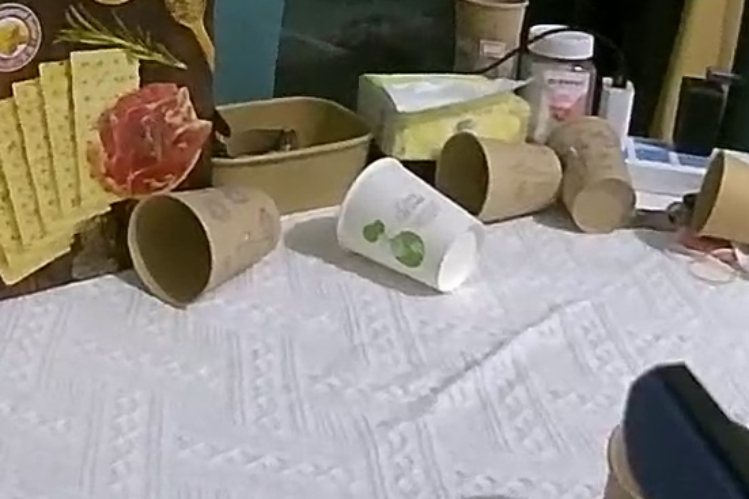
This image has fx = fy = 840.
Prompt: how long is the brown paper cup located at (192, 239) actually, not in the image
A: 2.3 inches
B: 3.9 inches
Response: B

